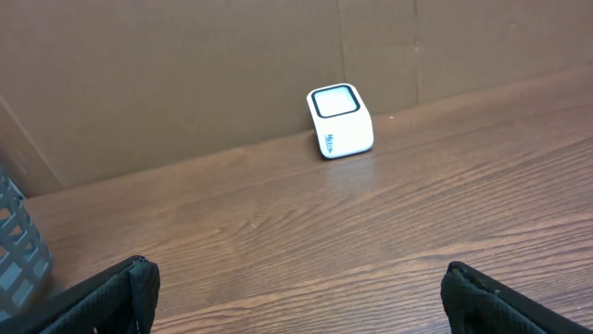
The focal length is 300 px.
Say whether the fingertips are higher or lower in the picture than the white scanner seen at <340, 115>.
Lower.

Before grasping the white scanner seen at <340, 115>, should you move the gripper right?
Yes.

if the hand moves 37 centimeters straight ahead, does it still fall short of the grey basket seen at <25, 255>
No.

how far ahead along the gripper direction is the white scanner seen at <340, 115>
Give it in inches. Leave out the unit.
15.9

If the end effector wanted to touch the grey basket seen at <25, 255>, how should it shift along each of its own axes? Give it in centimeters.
left: 27.8, down: 14.1 and forward: 16.2

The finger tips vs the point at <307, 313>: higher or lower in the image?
Higher.

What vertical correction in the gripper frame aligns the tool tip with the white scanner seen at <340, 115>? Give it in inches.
down: 2.6

